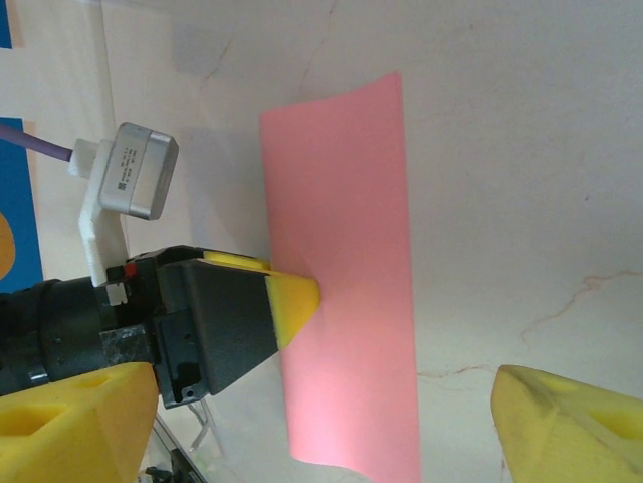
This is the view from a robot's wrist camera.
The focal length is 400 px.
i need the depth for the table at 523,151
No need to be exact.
~12 cm
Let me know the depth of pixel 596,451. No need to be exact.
~6 cm
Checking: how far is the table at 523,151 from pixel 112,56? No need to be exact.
~69 cm
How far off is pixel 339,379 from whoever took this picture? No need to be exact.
~22 cm
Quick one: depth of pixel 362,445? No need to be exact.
~21 cm
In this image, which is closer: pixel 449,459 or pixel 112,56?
pixel 449,459
